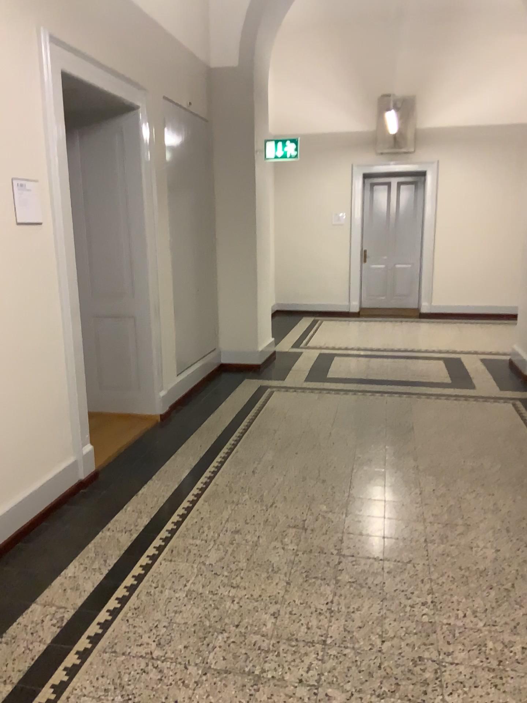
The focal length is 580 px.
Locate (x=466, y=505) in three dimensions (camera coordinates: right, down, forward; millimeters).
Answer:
(1109, 876, 3156)

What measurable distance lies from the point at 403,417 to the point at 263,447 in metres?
1.26

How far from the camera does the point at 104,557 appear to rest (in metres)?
2.67

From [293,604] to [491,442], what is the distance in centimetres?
229

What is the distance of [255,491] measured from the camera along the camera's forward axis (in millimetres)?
3357

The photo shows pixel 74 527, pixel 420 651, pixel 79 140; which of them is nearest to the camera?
pixel 420 651

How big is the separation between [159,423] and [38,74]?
8.34 feet

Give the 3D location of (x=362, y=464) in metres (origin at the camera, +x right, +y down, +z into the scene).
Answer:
(0.64, 0.77, 3.73)

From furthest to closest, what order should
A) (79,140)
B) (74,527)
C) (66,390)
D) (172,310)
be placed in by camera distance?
(172,310), (79,140), (66,390), (74,527)

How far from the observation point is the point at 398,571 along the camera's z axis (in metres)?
2.56

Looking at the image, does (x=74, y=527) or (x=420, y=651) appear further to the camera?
(x=74, y=527)

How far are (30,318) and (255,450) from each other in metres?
1.72

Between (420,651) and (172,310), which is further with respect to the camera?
(172,310)

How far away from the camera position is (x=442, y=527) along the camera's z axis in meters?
2.93

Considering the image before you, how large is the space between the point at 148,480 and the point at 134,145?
2.39 metres

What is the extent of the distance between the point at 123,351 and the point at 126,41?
221 centimetres

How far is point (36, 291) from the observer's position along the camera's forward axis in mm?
3012

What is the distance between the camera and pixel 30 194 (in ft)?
9.54

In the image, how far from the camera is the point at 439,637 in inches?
84.9

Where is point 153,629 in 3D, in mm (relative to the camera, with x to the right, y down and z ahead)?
(-413, 1084, 2211)

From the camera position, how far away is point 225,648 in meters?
2.12

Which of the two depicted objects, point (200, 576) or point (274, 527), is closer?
point (200, 576)

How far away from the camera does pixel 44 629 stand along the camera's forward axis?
2.20 metres
